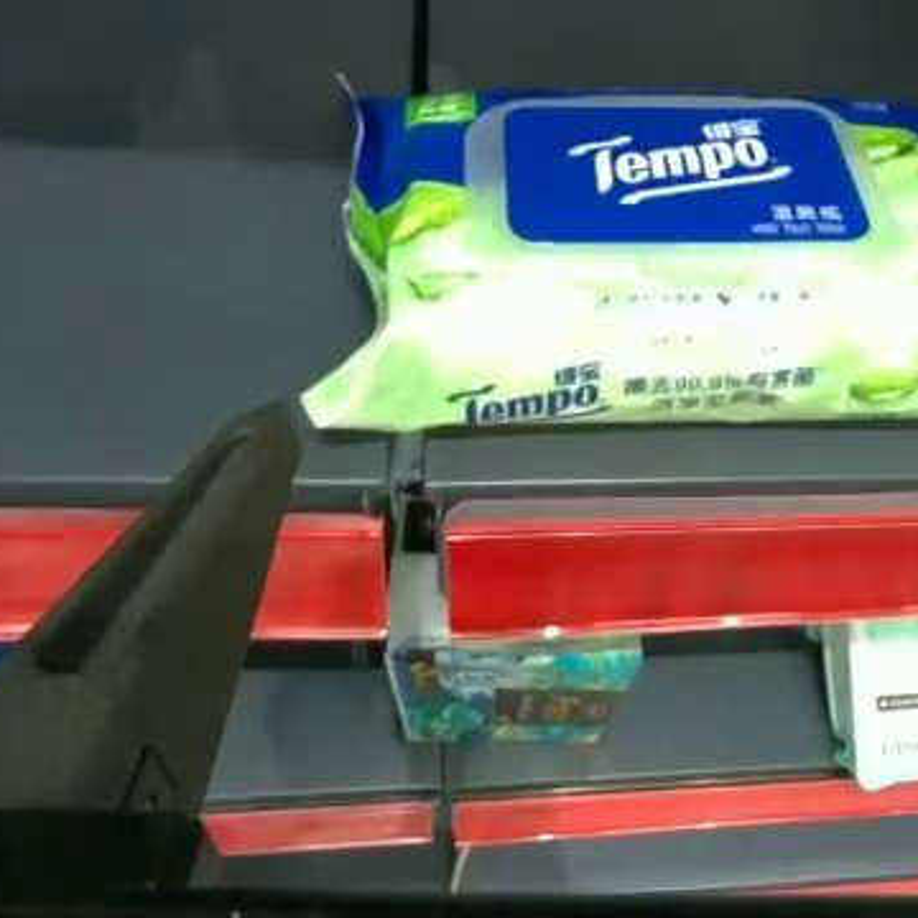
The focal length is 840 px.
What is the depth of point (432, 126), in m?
0.245
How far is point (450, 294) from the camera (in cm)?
21.0
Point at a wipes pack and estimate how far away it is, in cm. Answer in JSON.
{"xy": [651, 258], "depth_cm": 21.4}
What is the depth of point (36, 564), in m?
0.218
